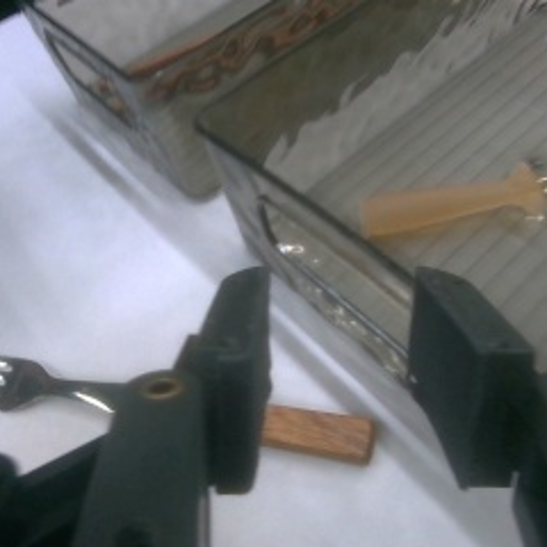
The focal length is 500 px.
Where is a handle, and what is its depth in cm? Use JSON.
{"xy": [402, 210], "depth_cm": 21.8}
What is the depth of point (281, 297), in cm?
22.4
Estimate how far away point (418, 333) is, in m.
0.10
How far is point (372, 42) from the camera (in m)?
0.22
